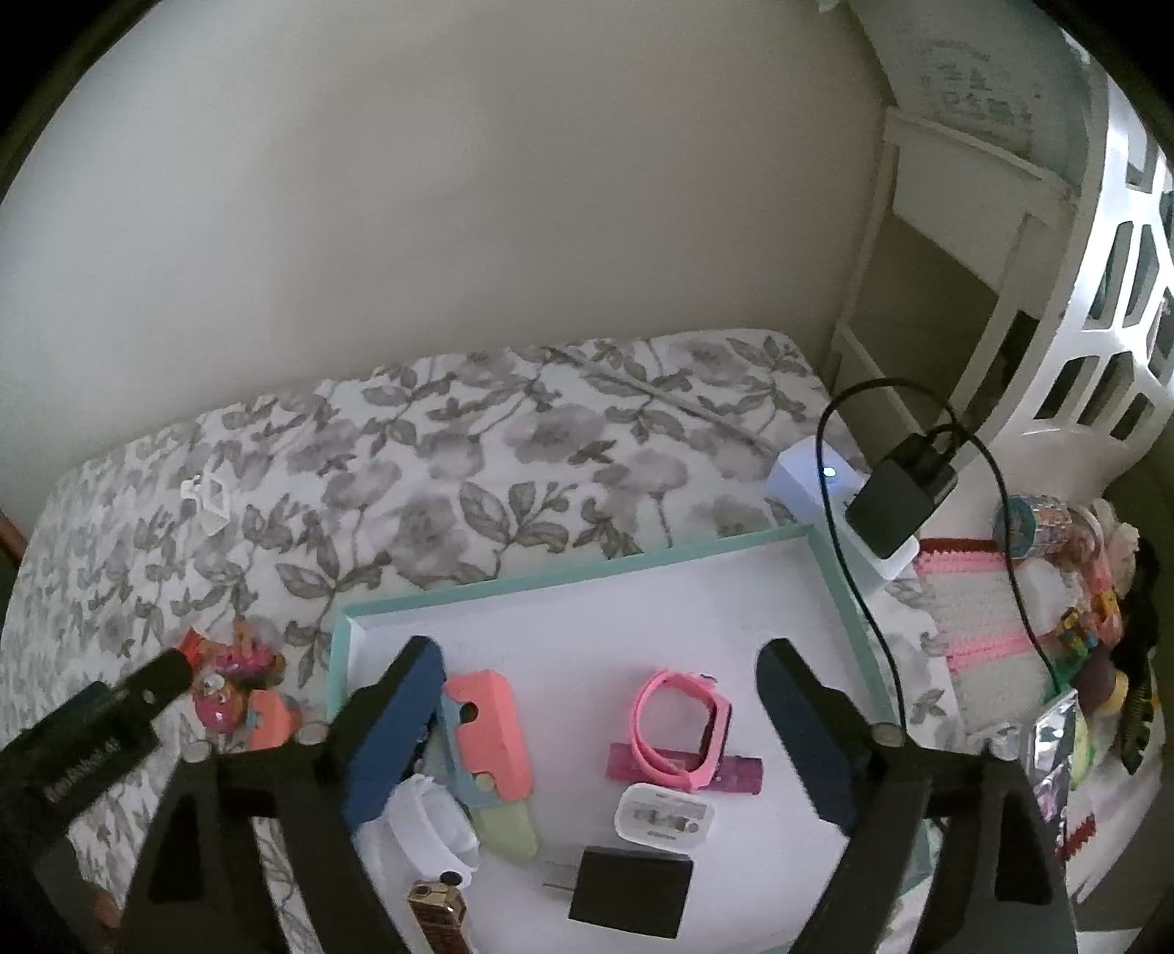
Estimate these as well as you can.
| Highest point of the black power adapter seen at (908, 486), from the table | 0.102 metres |
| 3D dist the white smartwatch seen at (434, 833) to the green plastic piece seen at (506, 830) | 0.040 metres |
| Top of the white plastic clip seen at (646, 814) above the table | 0.046 metres |
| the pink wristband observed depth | 0.186 metres |
